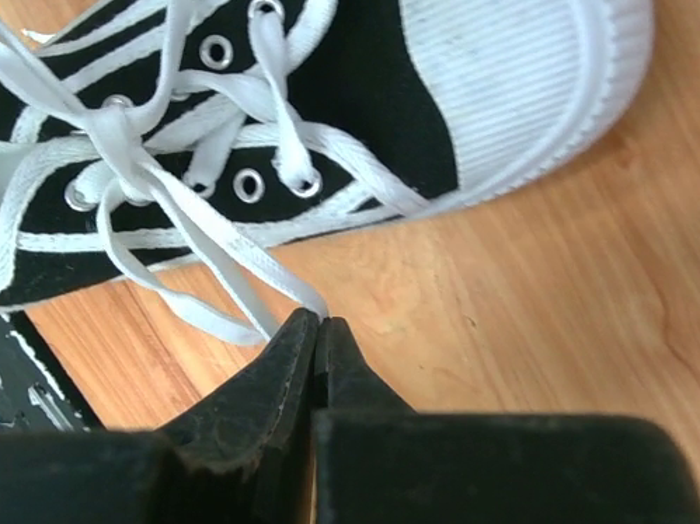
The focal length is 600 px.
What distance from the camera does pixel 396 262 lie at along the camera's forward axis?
206 millimetres

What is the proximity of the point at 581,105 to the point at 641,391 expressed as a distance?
105 mm

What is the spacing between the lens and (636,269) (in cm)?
17.8

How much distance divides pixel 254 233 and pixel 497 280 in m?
0.082

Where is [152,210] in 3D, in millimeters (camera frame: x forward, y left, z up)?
(154, 51, 13)

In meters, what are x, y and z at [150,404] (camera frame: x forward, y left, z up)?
(0.279, 0.092, -0.066)

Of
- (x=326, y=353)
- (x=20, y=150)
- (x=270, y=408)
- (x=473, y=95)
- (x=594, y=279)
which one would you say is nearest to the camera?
(x=270, y=408)

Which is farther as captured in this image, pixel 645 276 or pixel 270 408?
pixel 645 276

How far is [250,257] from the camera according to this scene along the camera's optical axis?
156 mm

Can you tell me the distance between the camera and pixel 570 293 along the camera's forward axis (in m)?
0.188

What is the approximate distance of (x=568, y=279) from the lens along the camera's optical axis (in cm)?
18.6

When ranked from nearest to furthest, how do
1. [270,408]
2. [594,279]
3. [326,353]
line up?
1. [270,408]
2. [326,353]
3. [594,279]

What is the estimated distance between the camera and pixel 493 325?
0.201m

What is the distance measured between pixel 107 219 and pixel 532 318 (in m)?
0.132

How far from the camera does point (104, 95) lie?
0.151 metres

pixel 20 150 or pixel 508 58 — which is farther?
pixel 20 150

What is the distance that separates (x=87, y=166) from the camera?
0.152 meters

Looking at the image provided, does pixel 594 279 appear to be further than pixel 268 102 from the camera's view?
Yes

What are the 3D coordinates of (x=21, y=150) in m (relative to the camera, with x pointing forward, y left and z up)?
(0.161, 0.089, 0.030)

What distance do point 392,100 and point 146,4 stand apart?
0.068m

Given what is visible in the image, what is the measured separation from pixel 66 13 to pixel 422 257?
0.157 m

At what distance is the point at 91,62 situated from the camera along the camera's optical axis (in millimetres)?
152

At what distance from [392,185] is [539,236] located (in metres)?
0.062
